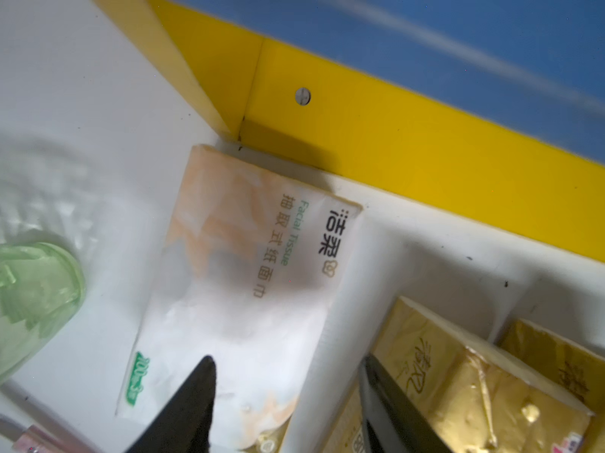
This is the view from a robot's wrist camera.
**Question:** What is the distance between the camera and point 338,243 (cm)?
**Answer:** 12.4 cm

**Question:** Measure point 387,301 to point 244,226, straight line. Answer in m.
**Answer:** 0.127 m

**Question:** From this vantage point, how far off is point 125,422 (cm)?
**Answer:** 17.9 cm

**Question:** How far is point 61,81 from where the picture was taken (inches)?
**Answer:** 5.8 in

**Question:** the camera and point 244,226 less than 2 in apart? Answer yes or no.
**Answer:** no

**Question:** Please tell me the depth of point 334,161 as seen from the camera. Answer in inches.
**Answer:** 6.4 in

